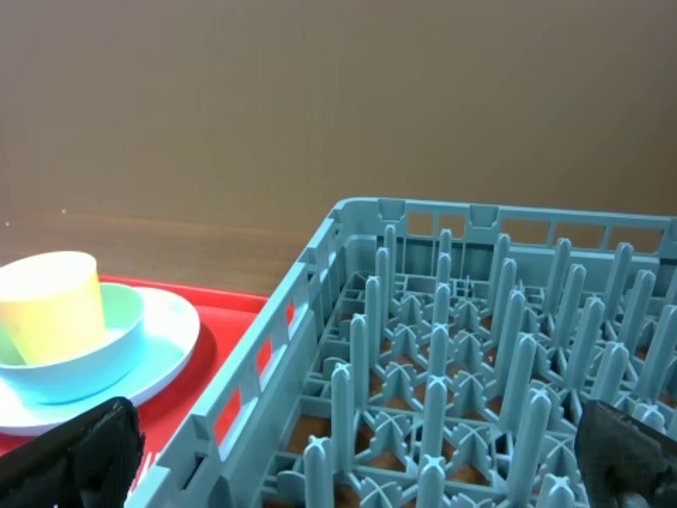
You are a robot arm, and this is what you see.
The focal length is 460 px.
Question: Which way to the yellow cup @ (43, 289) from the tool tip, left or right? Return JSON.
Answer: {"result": "left"}

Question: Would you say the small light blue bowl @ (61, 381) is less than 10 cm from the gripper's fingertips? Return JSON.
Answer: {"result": false}

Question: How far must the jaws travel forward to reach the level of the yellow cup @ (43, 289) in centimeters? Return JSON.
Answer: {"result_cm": 21.3}

